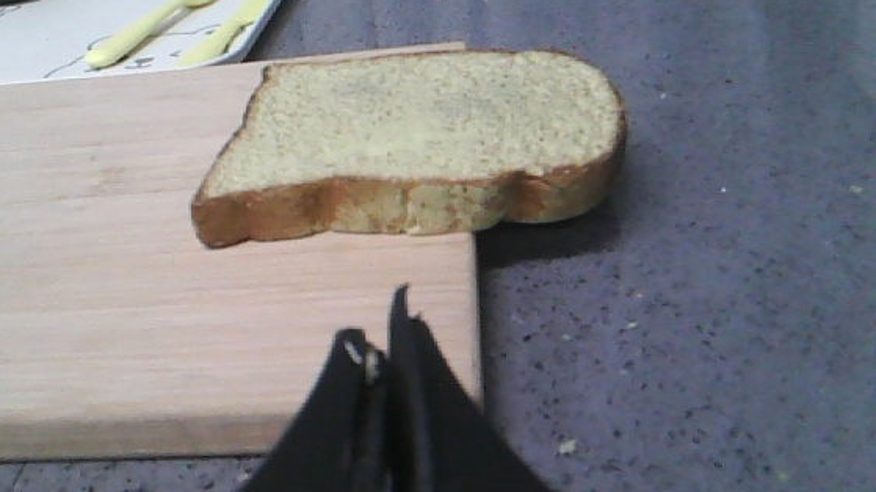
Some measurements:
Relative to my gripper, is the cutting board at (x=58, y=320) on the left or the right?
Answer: left
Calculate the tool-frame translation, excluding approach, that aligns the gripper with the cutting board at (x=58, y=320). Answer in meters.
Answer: left by 0.096 / down by 0.051
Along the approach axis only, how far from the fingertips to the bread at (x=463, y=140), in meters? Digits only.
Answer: 0.151
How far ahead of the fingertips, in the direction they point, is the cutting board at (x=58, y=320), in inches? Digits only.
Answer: 4.1
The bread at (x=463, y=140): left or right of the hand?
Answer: right
